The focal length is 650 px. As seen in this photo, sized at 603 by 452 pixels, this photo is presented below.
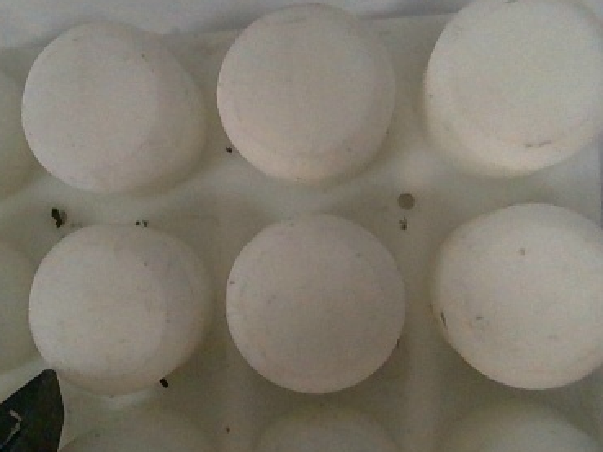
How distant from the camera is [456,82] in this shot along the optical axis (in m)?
0.091

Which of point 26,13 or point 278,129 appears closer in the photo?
point 278,129

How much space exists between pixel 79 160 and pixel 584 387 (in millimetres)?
87

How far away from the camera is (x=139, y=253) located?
3.68 inches

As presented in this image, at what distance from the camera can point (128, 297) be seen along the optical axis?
0.092 meters

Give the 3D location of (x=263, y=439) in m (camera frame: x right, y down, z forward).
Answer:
(-0.006, 0.032, 0.097)

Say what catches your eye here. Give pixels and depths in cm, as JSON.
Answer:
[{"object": "studs", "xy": [317, 312], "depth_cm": 9.0}]

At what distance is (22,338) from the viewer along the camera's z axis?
0.344 feet

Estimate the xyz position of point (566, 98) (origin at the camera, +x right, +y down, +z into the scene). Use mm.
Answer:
(35, -17, 89)

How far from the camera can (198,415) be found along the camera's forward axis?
4.21 inches

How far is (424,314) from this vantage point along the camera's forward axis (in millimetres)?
106

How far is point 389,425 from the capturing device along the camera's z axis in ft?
0.347

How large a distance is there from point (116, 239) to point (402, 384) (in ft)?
0.167

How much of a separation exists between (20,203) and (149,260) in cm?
3.3

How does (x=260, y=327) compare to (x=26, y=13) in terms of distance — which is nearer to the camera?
(x=260, y=327)

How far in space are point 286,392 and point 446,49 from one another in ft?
0.191

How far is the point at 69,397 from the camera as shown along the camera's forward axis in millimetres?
107
